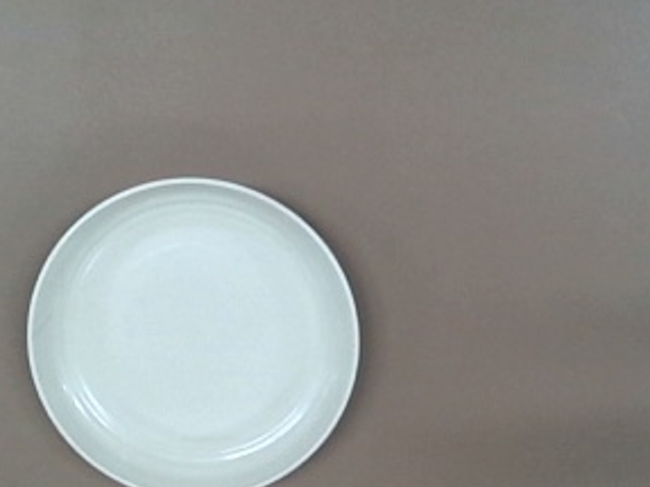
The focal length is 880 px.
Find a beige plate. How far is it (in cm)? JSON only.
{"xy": [195, 338], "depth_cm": 54.5}
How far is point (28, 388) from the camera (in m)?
0.555
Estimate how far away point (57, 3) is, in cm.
51.1
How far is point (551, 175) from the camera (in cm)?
53.0
